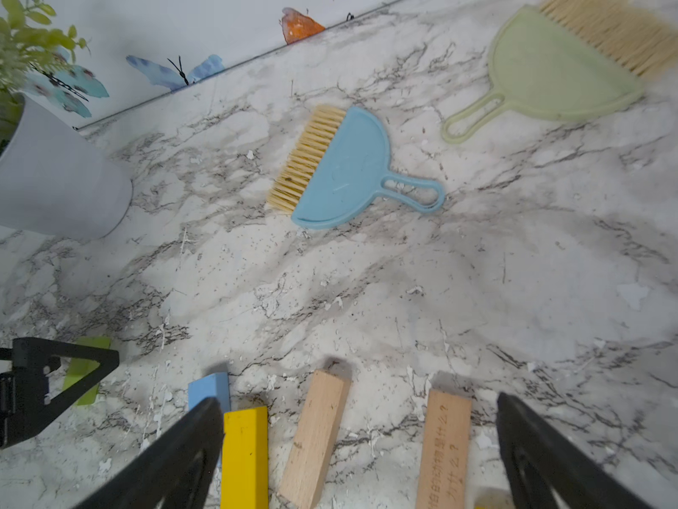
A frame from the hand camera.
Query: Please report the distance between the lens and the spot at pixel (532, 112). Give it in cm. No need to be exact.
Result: That's 21 cm.
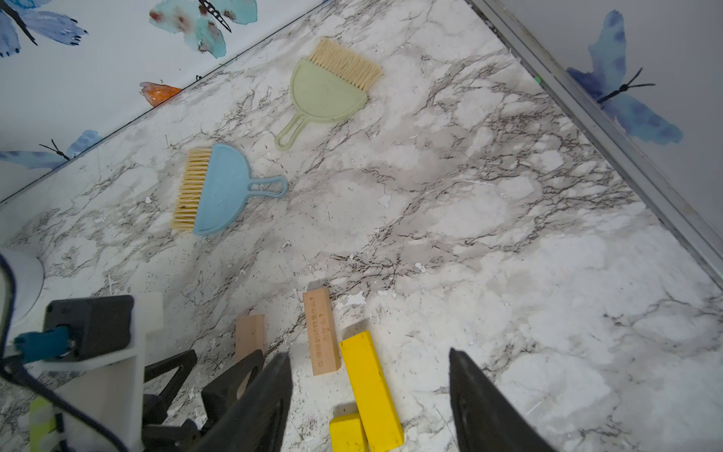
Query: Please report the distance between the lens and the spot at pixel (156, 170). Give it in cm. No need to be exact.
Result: That's 37 cm.
